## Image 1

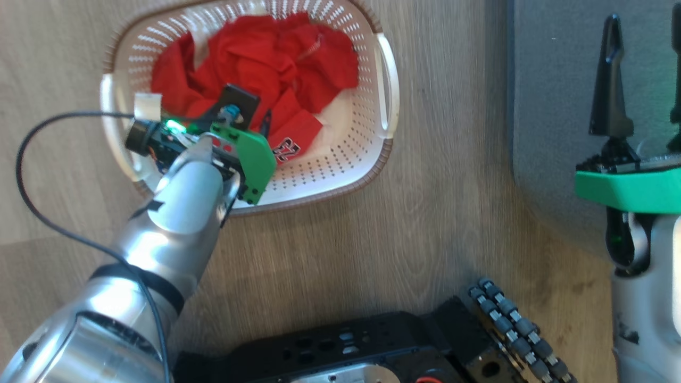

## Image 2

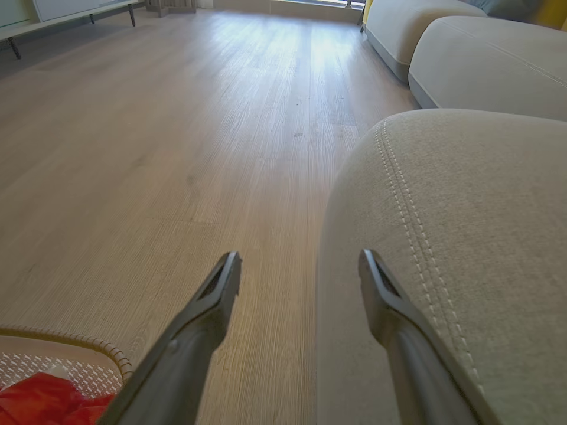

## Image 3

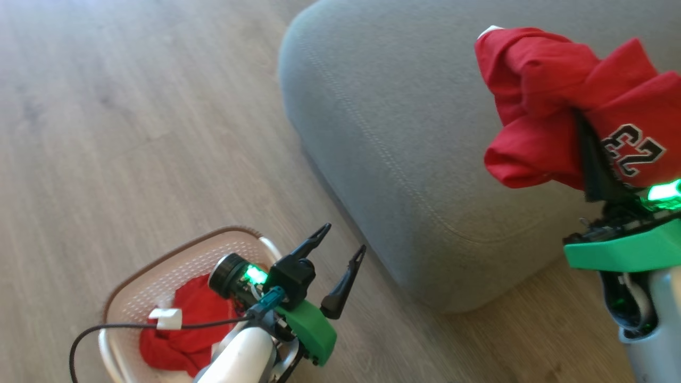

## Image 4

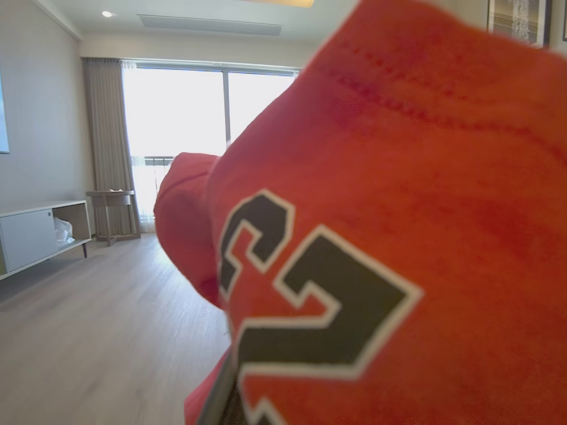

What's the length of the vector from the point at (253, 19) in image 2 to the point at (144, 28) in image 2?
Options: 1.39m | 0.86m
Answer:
0.86m
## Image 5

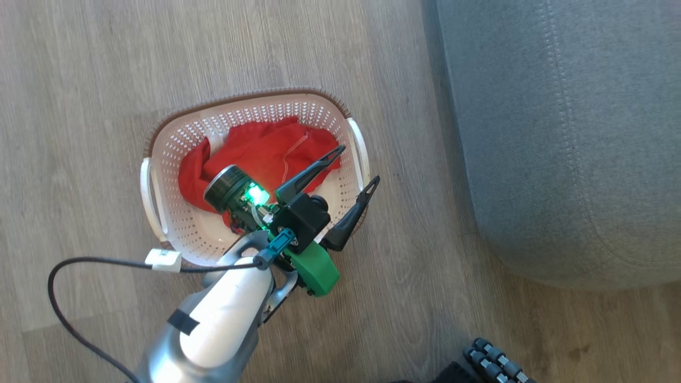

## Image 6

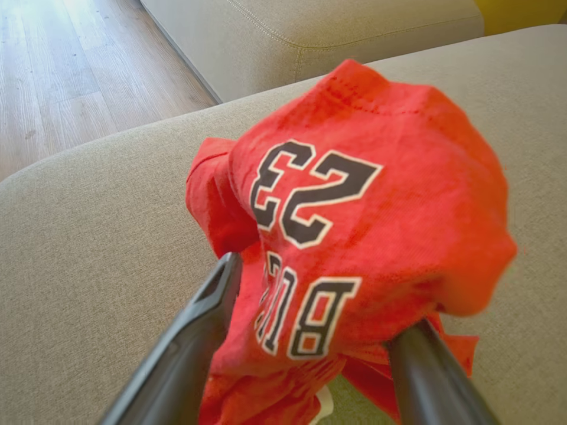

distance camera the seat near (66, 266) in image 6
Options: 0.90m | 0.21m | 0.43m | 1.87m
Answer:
0.21m
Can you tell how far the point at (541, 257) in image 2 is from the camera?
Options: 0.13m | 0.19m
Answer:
0.13m
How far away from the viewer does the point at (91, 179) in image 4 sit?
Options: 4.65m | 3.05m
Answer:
3.05m
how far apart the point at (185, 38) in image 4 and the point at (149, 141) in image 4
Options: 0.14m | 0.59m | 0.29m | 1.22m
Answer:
1.22m
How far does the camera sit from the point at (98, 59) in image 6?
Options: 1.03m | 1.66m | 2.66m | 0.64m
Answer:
1.03m
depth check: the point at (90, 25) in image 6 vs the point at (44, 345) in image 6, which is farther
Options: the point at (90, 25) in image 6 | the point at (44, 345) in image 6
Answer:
the point at (90, 25) in image 6
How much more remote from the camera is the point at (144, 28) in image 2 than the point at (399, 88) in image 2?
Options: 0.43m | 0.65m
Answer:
0.65m
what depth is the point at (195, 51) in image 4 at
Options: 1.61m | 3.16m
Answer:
3.16m
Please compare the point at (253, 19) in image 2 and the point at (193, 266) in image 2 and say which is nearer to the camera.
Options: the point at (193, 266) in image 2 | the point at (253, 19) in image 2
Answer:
the point at (193, 266) in image 2
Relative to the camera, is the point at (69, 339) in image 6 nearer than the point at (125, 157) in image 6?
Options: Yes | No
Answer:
Yes
